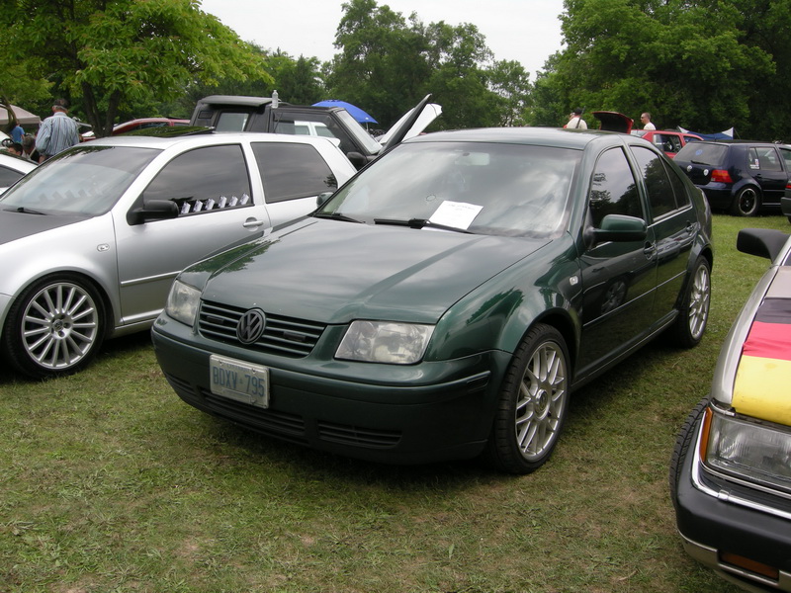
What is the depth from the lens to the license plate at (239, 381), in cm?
307.7
